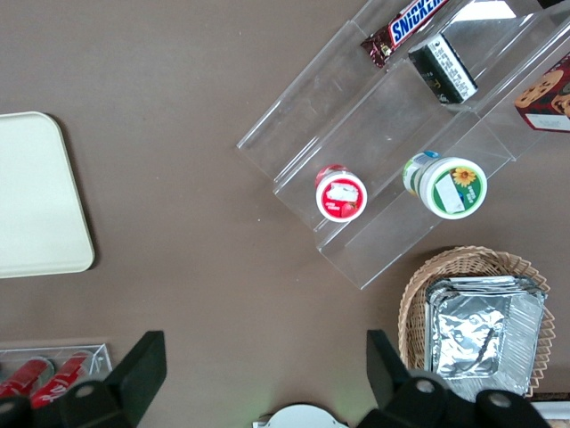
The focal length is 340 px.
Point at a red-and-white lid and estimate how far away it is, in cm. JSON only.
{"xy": [340, 193], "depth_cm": 36.9}
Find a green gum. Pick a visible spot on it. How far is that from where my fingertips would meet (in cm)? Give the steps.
Where the fingertips would meet: at (267, 332), depth ≈ 15.5 cm
Green gum: at (449, 185), depth ≈ 29.9 cm
Forward = object depth - fingertip depth = 29.9 - 15.5 = 14.4 cm
Right of the fingertips ≈ 15.0 cm
Down from the fingertips ≈ -7.8 cm
Total distance = √(forward² + right² + down²) = √(14.4² + 15.0² + (-7.8)²) = 22.2 cm
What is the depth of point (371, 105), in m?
0.50
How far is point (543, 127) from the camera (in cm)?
33.9
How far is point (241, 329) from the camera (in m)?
0.62
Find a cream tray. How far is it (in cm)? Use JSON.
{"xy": [35, 191], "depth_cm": 55.5}
